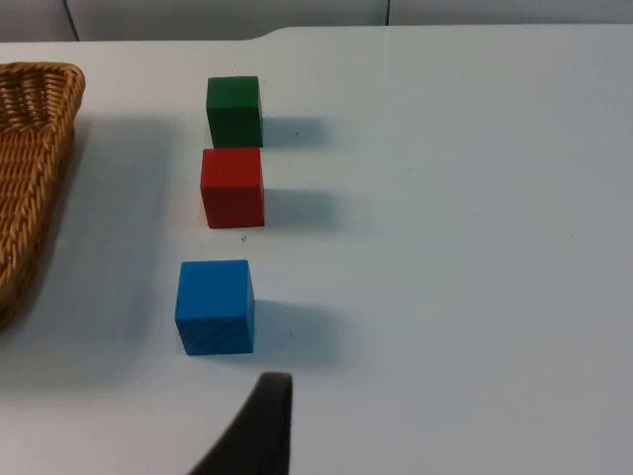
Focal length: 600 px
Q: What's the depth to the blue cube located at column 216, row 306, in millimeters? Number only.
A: 418
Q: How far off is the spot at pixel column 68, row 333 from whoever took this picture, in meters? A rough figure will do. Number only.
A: 0.47
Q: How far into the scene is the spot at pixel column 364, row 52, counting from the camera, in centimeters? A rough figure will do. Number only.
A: 73
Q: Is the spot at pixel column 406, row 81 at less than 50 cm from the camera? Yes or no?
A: no
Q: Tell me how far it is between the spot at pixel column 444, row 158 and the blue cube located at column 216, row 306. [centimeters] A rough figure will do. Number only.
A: 30
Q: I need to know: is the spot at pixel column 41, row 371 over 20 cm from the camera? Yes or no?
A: yes
